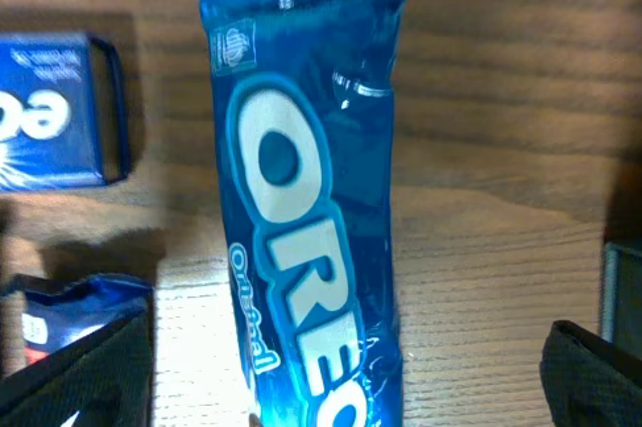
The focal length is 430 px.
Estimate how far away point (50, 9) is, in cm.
12.0
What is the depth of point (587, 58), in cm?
13.7
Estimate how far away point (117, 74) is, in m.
0.121
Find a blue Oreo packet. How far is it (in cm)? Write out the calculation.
Position in the image: (302, 27)
Edges: (220, 189), (389, 189)
Size in the image = 389 − 220 = 169 px
Real size ≈ 3.9 cm
Distance from the camera = focal length × real size / size in the image = 430 × 3.9 / 169 = 9.9 cm
